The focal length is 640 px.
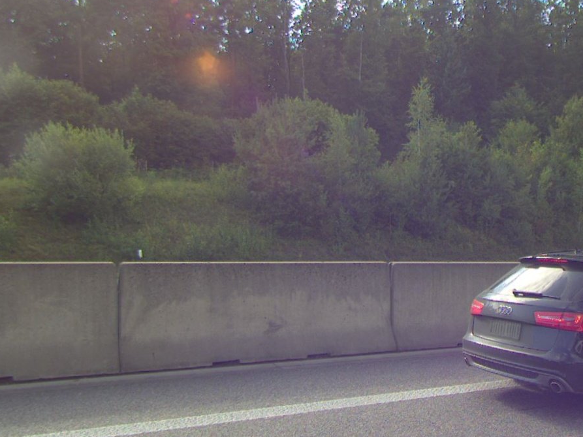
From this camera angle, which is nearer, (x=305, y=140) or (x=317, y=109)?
(x=305, y=140)

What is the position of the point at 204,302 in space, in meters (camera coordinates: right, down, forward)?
(-0.99, 0.95, 7.74)

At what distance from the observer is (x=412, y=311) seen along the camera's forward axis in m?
8.85

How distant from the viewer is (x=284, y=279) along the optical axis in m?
8.16

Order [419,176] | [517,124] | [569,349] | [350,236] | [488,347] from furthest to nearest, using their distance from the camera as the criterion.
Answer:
[517,124]
[419,176]
[350,236]
[488,347]
[569,349]

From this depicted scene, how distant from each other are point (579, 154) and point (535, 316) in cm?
3821

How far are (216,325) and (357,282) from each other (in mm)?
1938

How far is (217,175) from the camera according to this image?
34.9m

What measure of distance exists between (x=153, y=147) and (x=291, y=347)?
109 feet

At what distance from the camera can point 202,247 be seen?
28.9m

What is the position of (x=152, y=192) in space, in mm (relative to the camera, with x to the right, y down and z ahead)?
(-6493, -1162, 32028)

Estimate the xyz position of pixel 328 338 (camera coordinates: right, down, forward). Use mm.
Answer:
(481, 1483, 8224)

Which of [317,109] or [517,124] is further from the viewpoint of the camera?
[517,124]

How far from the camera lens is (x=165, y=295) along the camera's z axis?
25.0 feet

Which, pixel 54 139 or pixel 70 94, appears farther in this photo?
pixel 70 94

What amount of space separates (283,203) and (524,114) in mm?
38846

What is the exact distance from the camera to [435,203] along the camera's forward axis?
3581 cm

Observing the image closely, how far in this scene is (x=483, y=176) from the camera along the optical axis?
36818 millimetres

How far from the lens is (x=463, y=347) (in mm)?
5694

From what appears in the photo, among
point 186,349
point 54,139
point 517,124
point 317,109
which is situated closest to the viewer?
point 186,349

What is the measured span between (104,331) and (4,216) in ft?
71.5

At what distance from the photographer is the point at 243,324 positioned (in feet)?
26.1

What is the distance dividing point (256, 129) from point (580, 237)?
21233 millimetres
